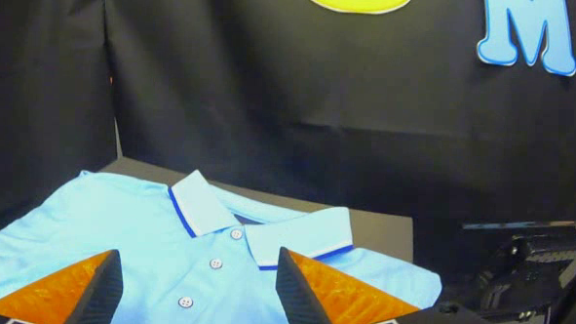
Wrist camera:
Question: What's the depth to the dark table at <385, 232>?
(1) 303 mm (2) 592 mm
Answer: 1

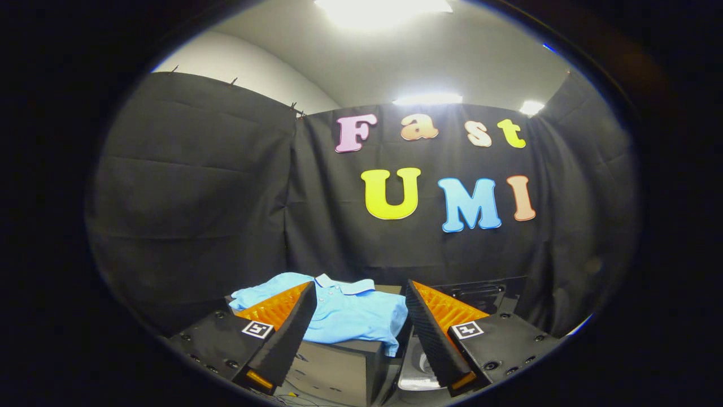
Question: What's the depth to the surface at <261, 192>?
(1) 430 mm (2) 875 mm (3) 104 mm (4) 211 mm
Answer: 2

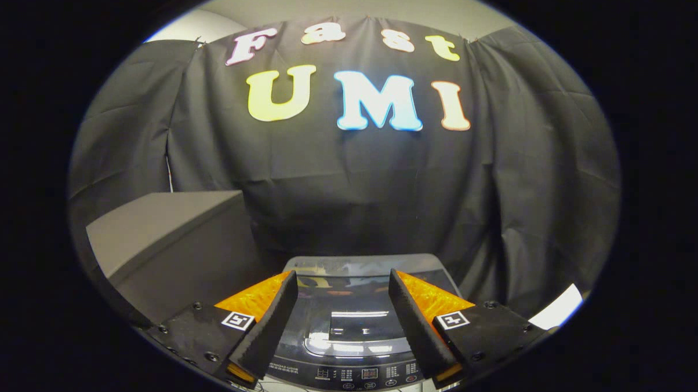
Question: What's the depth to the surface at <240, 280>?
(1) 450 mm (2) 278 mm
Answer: 2

